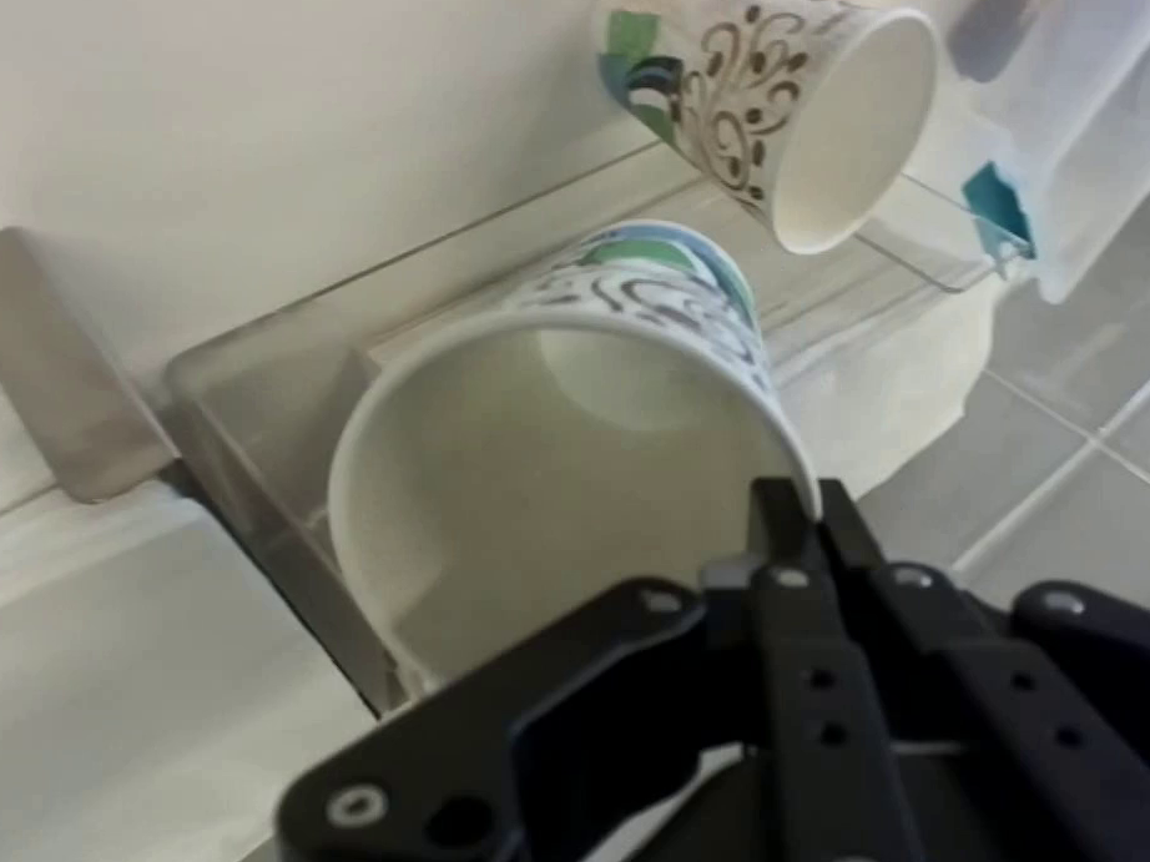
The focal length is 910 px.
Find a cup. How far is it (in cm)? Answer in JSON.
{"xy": [778, 80], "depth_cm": 29.2}
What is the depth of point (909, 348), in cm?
38.3
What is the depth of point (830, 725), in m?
0.090
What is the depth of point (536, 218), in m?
0.409
